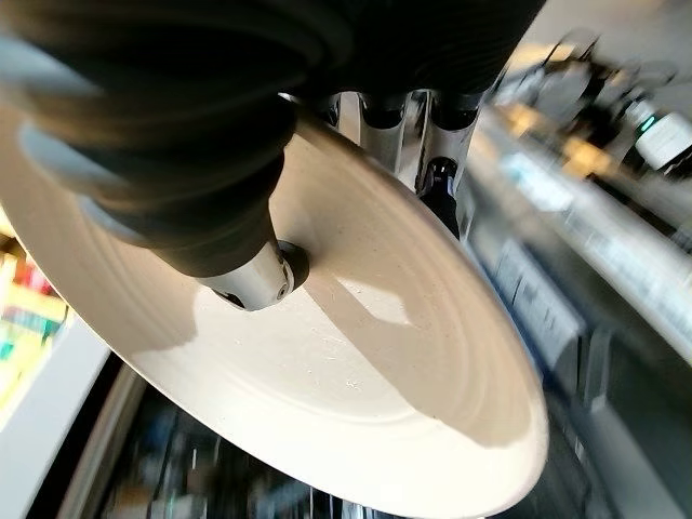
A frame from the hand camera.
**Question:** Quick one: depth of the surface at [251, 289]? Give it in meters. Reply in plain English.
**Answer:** Looking through the camera, the surface at [251, 289] is about 0.106 metres away.

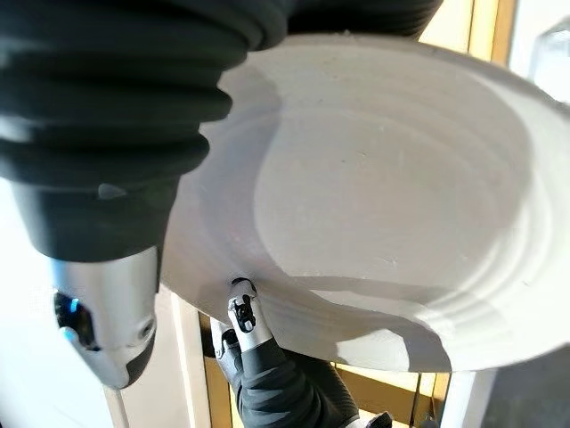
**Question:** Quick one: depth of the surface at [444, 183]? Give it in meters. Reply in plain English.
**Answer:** Looking through the camera, the surface at [444, 183] is about 0.119 metres away.

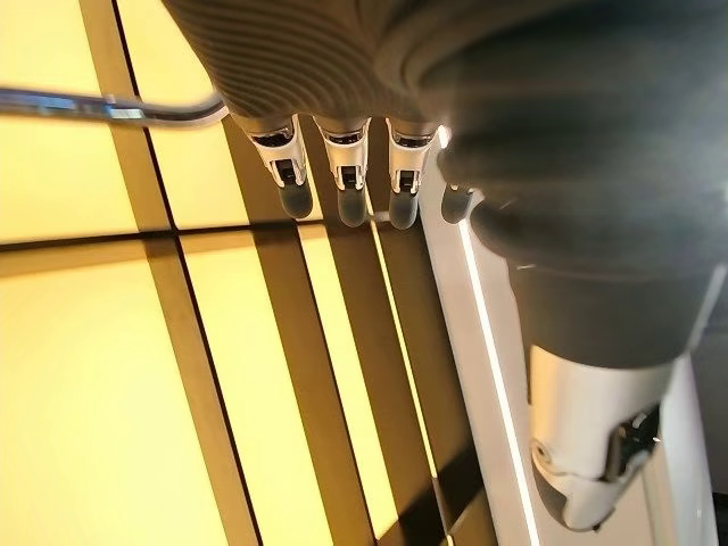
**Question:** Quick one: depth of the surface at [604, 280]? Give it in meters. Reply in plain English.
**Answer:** Looking through the camera, the surface at [604, 280] is about 0.061 metres away.

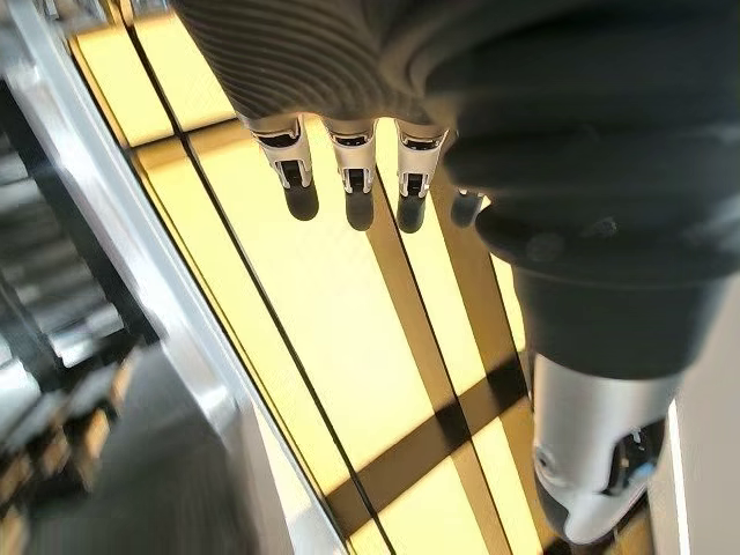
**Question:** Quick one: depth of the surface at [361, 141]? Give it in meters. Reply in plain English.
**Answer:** Looking through the camera, the surface at [361, 141] is about 0.134 metres away.

